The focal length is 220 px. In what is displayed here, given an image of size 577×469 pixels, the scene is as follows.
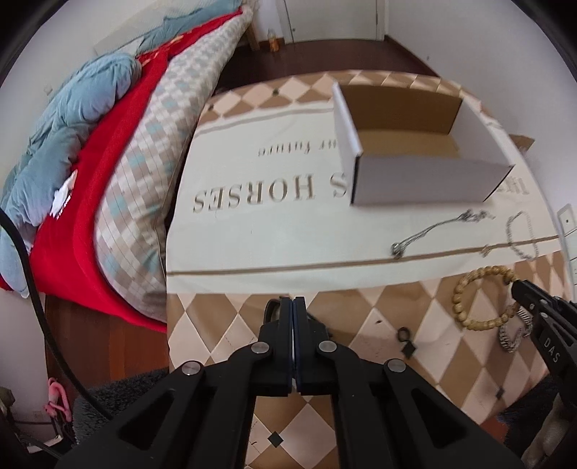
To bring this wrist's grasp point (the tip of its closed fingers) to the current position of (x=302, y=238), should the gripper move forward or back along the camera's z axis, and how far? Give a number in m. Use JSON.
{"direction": "forward", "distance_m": 0.079}

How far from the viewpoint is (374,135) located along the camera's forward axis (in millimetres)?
243

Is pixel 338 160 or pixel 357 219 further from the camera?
pixel 338 160

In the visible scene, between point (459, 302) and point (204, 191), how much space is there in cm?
30.8

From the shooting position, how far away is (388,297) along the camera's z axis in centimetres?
17.7

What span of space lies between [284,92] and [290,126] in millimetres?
104

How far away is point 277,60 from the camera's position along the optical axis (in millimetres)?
1239

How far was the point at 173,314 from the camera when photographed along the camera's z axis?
20.3cm

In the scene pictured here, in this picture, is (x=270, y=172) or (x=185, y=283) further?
(x=270, y=172)

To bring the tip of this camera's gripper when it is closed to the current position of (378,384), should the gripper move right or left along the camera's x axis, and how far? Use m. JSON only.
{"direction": "right", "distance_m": 0.031}

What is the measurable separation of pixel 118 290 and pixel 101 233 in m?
0.093

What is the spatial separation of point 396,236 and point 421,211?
0.043 metres

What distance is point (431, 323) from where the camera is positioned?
0.530 feet

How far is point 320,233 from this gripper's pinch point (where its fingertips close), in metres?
0.095

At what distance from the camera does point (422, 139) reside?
231 millimetres

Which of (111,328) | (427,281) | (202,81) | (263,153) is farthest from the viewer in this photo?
(111,328)

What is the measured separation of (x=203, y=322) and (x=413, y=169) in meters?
0.235

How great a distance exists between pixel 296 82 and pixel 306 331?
399 mm

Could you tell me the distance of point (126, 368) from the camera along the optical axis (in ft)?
2.120

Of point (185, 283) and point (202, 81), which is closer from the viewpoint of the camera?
point (185, 283)

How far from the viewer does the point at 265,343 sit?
0.079 metres

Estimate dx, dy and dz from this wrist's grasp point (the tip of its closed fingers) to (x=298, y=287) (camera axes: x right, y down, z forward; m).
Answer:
(0.008, 0.003, 0.063)

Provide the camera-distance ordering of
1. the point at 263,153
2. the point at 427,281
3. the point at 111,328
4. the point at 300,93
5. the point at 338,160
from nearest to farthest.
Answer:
the point at 427,281 → the point at 338,160 → the point at 263,153 → the point at 300,93 → the point at 111,328

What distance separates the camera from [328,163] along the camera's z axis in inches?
9.37

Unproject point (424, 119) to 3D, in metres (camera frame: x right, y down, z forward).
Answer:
(0.178, -0.166, 0.218)

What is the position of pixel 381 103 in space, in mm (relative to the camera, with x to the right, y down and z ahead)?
(109, -169, 209)

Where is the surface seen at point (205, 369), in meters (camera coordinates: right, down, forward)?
(-0.031, 0.046, 0.068)
